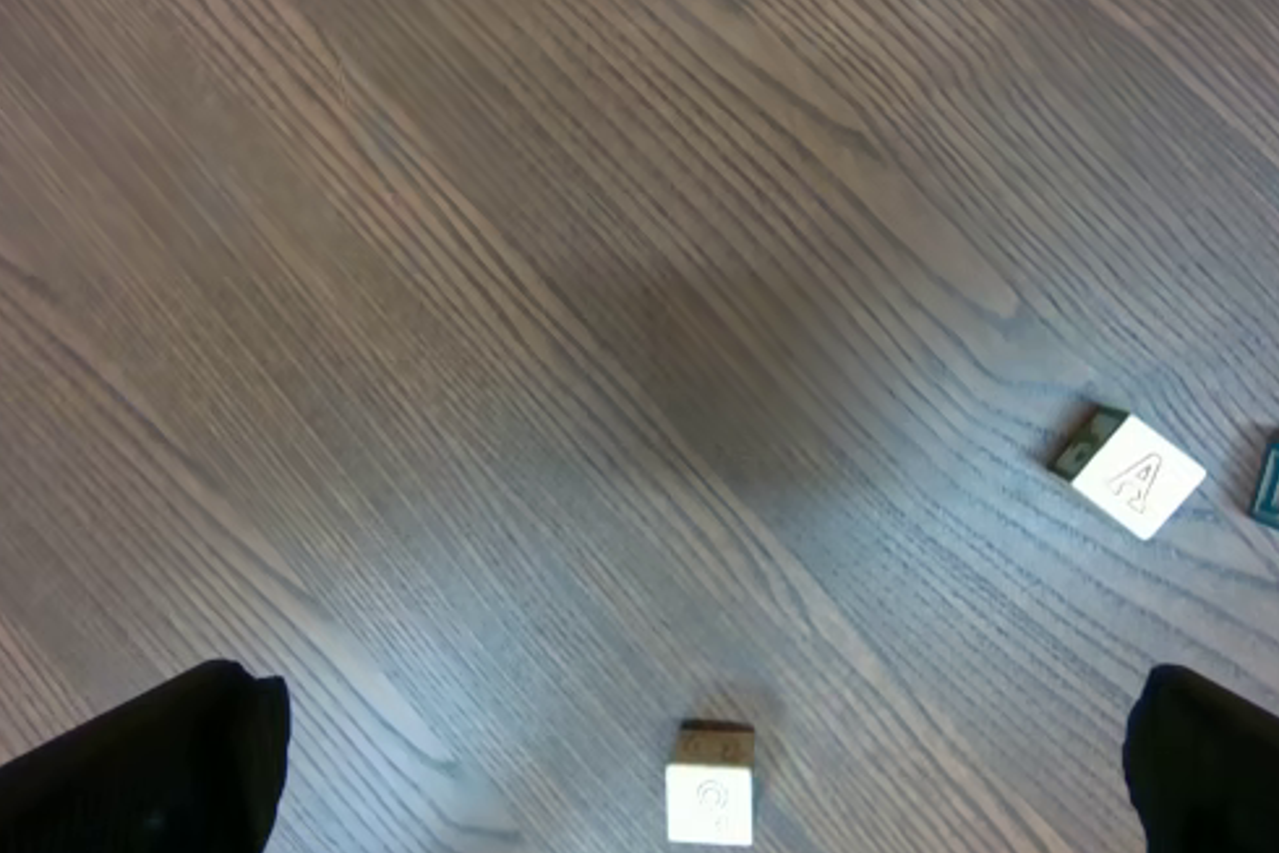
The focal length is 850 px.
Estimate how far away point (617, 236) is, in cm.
31.7
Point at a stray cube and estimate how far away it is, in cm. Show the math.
Position in the image: (708, 773)
Edge pixels: (666, 785), (750, 785)
Size in the image = 750 - 666 = 84 px
Real size ≈ 3.0 cm
Distance = focal length * real size / size in the image = 850 * 3.0 / 84 = 30.4 cm
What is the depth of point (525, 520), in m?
0.33
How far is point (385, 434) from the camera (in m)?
0.34
